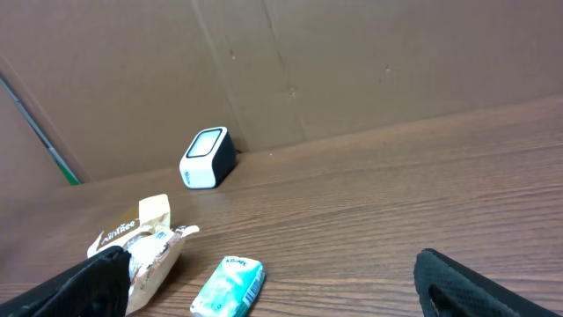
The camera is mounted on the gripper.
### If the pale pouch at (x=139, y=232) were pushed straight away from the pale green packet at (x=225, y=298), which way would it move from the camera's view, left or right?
left

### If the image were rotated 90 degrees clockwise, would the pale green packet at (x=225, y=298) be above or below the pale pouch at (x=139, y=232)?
below

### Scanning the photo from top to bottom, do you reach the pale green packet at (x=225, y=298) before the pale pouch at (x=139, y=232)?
no

